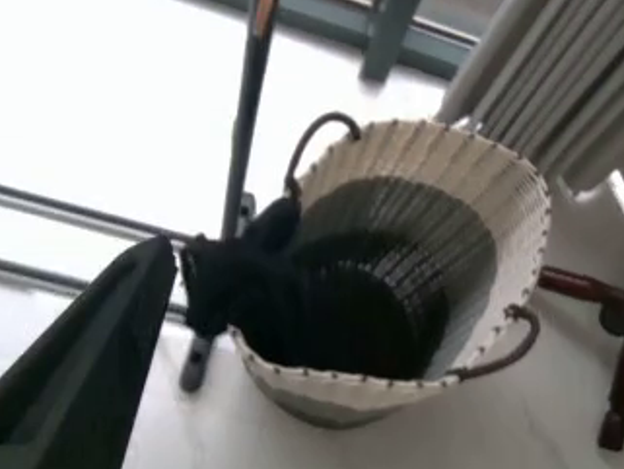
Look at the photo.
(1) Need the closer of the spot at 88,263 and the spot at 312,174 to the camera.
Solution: The spot at 312,174 is nearer.
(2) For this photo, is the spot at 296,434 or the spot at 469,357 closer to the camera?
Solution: It looks like the spot at 469,357 is nearer.
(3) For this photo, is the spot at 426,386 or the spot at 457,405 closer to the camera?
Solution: Looks like the spot at 426,386.
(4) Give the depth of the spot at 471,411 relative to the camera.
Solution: About 1.228 metres from the camera.
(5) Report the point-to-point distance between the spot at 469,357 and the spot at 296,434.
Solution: Roughly 0.463 metres in a straight line.
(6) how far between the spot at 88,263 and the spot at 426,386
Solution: Somewhere around 0.728 metres.
